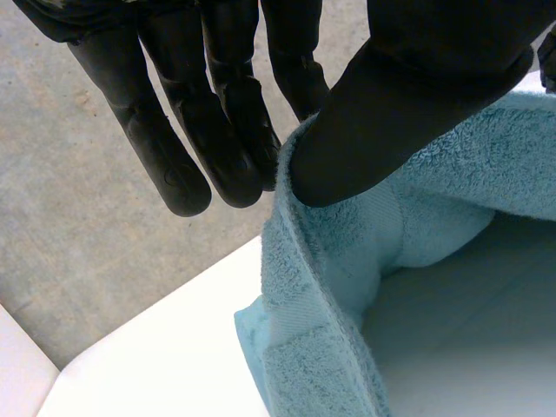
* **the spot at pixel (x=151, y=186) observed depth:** 68.3 centimetres
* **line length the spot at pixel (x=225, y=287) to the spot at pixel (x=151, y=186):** 26.1 centimetres
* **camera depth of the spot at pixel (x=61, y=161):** 62.9 centimetres
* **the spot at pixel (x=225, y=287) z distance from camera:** 59.6 centimetres
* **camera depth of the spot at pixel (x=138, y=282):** 69.2 centimetres
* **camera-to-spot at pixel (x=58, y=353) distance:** 65.2 centimetres
